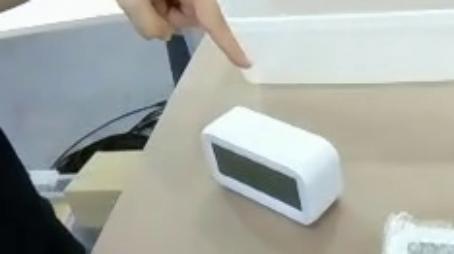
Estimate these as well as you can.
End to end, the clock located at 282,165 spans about 140 millimetres.
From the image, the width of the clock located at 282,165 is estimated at 83 millimetres.
